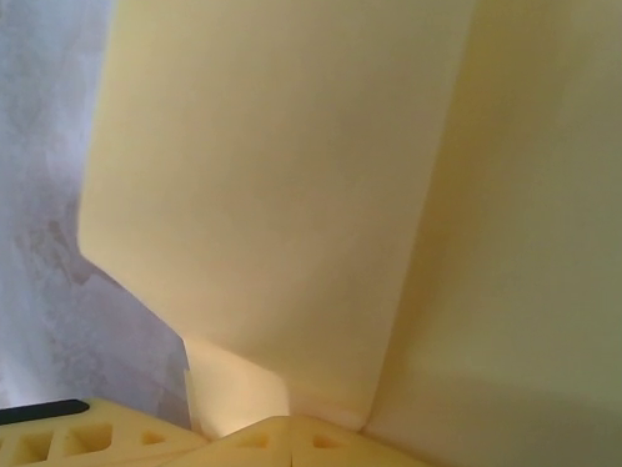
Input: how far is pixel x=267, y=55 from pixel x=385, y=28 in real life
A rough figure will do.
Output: Approx. 22 mm.
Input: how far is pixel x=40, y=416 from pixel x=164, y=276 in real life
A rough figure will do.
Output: Approx. 46 mm.
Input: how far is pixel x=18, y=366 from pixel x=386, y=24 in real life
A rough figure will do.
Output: Approx. 211 mm.
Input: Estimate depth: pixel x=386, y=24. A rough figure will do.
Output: Approx. 66 mm.
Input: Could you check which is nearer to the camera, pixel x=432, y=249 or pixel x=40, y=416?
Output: Pixel x=432, y=249.
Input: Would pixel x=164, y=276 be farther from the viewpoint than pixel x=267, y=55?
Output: Yes.
